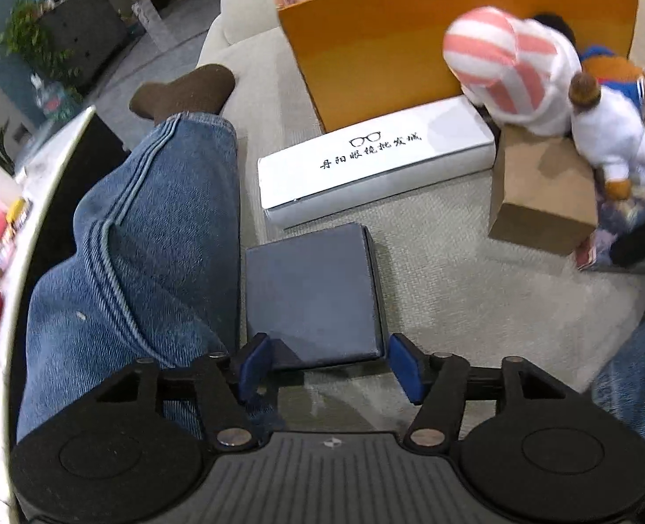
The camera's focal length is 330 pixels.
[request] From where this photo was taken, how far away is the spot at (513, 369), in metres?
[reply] Close to 0.083 metres.
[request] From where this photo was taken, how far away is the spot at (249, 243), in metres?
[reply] Close to 0.230 metres.
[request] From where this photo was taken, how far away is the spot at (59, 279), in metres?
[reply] Close to 0.124 metres.
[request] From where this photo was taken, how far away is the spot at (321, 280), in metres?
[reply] Close to 0.169 metres.
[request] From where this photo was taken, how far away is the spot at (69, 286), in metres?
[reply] Close to 0.122 metres.
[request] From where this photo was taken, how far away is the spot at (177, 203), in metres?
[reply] Close to 0.186 metres.
